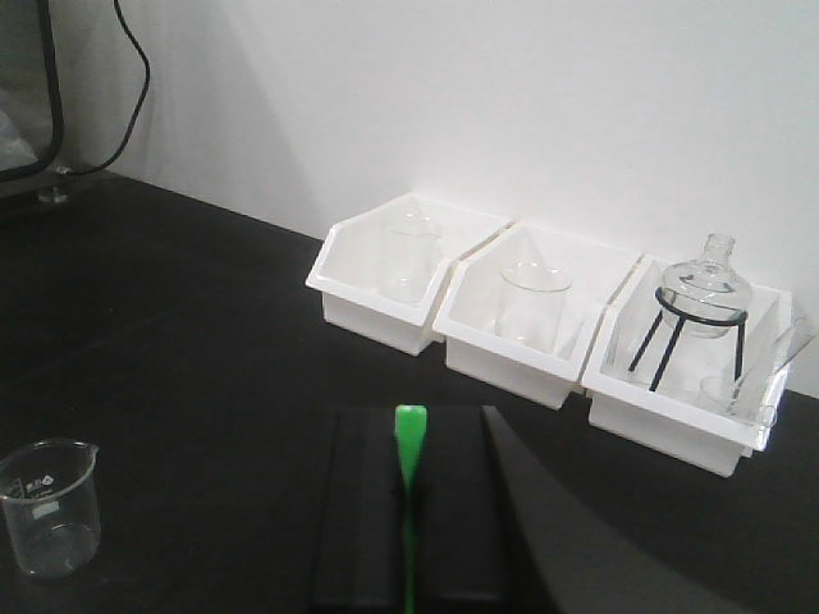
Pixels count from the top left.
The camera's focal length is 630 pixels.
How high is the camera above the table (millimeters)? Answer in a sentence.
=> It's 377 mm up.
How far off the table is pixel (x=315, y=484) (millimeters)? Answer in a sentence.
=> It's 309 mm up.
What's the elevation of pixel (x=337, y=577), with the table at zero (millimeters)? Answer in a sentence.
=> Its height is 312 mm.
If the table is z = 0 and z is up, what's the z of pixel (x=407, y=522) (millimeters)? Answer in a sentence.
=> Its height is 308 mm.
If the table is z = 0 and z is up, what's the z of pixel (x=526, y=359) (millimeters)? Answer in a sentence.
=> Its height is 57 mm.
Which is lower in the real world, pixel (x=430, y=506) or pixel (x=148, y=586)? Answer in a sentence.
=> It's pixel (x=148, y=586).
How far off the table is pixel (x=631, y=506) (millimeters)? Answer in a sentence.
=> Its height is 0 mm.
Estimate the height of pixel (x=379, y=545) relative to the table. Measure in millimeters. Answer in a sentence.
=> It's 311 mm up.
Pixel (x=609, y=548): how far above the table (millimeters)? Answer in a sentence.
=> Its height is 318 mm.
